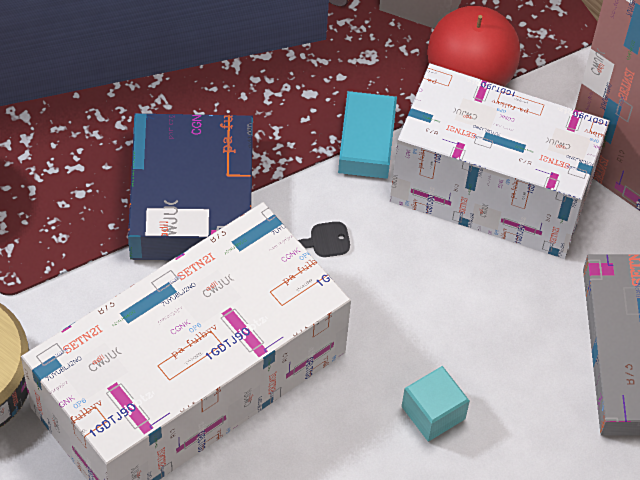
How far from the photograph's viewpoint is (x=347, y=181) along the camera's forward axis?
4.180 feet

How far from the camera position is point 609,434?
1187 mm

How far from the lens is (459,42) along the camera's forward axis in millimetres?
1266

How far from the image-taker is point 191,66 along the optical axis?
4.301ft

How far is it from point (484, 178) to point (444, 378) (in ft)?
0.413

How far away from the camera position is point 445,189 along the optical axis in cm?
123.2

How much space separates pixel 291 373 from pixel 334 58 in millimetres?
246

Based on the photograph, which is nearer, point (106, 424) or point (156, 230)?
point (106, 424)

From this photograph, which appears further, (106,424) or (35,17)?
(35,17)

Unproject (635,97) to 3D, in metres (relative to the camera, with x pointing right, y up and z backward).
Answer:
(0.188, 0.085, -1.191)

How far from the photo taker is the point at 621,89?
119.5 centimetres

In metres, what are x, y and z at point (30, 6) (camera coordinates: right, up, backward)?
(-0.176, 0.142, -1.212)

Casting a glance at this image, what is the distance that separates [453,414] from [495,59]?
0.239 meters

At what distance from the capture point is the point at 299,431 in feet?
3.880

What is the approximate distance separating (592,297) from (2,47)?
39.5 cm

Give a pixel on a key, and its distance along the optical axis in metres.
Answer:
(328, 239), 1.247 metres

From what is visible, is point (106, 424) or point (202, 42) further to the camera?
point (202, 42)

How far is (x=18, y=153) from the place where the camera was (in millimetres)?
1272
